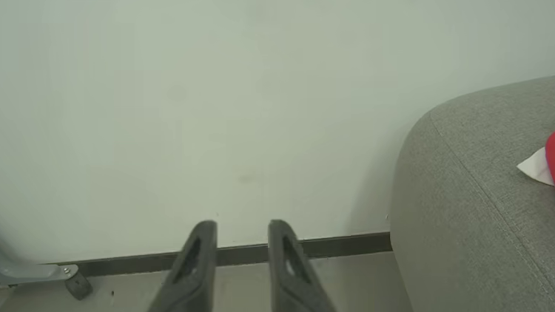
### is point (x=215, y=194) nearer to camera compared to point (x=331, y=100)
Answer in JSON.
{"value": false}

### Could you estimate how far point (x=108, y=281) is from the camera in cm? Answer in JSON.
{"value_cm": 79.9}

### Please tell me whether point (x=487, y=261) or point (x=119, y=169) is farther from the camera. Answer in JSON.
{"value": "point (x=119, y=169)"}

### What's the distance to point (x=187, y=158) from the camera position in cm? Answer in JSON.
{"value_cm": 65.3}

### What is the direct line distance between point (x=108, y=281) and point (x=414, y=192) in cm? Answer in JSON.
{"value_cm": 71.6}

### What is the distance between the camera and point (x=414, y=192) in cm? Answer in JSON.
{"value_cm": 45.1}

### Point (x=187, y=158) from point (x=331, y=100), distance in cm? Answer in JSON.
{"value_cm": 27.0}

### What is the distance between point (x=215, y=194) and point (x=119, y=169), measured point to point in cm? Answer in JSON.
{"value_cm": 18.8}

